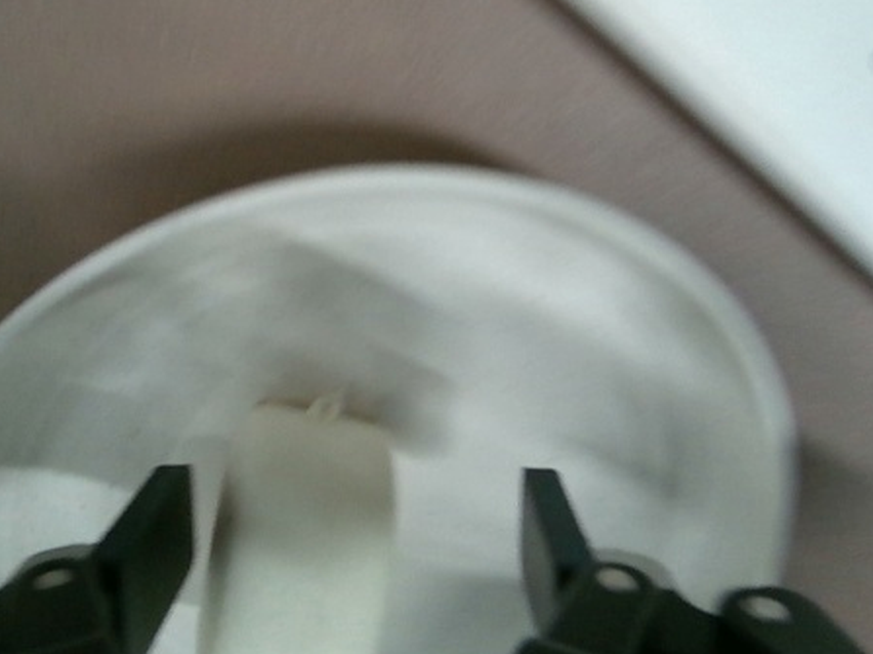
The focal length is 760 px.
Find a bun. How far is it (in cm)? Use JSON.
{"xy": [299, 547], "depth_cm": 13.8}
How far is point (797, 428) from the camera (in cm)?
20.1
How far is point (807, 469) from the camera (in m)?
0.207
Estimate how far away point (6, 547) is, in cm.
16.1
